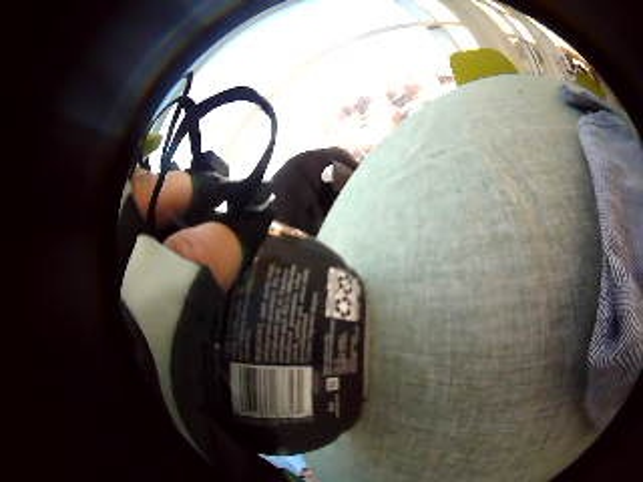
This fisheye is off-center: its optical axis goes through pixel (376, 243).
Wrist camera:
### Could you check if the surface at column 388, row 117 is closer to the camera than 15 ft?
Yes.

